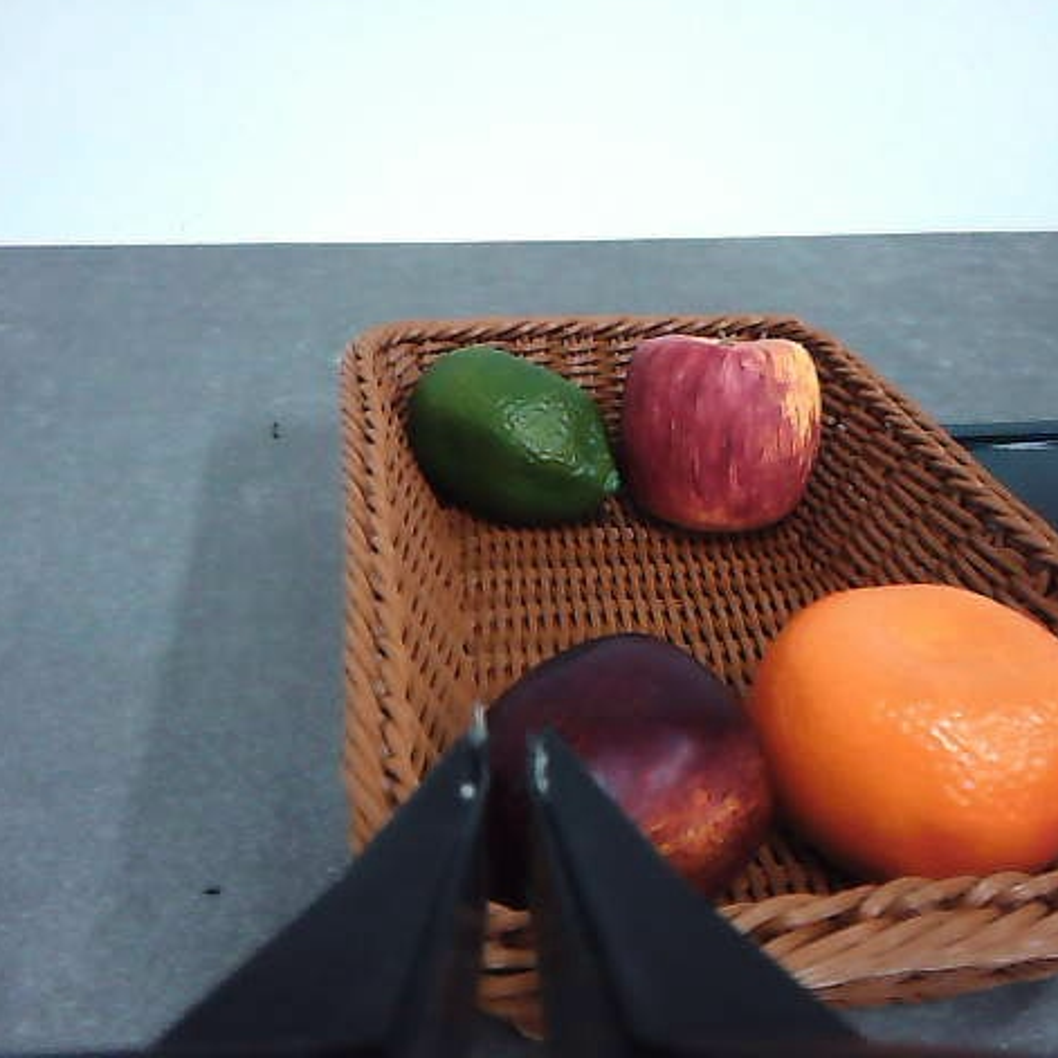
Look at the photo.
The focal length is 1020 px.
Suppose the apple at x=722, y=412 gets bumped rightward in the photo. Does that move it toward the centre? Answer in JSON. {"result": "no"}
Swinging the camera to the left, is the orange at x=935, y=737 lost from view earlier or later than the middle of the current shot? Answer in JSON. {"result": "earlier"}
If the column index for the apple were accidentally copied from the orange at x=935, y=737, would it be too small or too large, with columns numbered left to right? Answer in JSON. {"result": "too large"}
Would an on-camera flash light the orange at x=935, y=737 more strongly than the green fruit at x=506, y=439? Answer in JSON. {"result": "yes"}
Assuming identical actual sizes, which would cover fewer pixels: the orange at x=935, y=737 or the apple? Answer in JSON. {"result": "the apple"}
